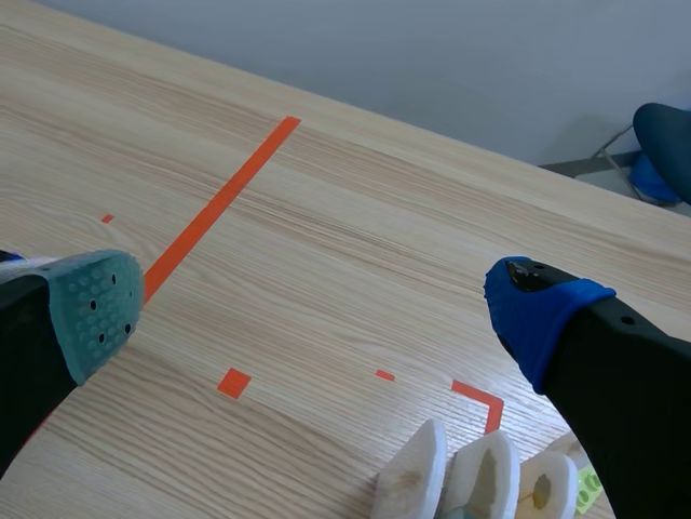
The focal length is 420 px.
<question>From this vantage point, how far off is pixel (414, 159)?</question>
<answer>roughly 50.9 cm</answer>
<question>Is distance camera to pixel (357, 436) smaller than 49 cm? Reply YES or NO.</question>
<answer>YES</answer>
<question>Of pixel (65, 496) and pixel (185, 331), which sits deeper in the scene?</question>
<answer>pixel (185, 331)</answer>
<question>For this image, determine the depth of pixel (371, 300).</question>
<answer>roughly 38.4 cm</answer>
